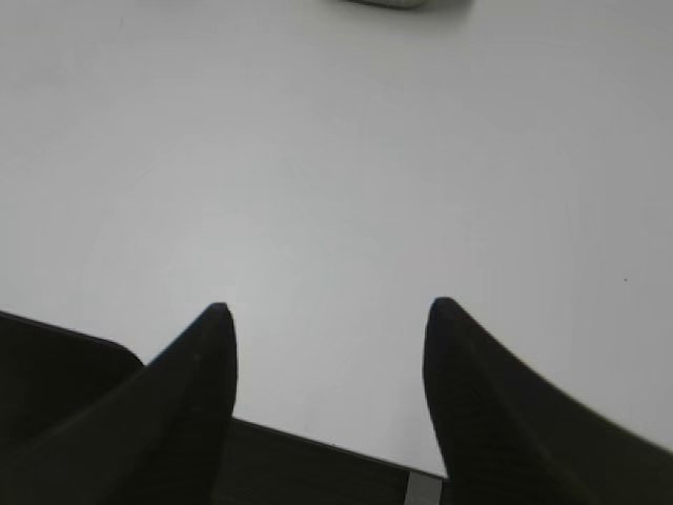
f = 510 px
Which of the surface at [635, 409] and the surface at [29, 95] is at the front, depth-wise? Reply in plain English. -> The surface at [635, 409] is closest.
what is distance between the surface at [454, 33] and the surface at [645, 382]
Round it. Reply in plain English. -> Just about 13 inches.
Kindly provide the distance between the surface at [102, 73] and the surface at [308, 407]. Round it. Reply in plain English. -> Around 13 inches, point to point.
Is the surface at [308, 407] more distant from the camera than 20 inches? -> no
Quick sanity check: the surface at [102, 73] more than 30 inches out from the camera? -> no
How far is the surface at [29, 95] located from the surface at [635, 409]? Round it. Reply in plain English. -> 20 inches
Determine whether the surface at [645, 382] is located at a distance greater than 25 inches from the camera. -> no
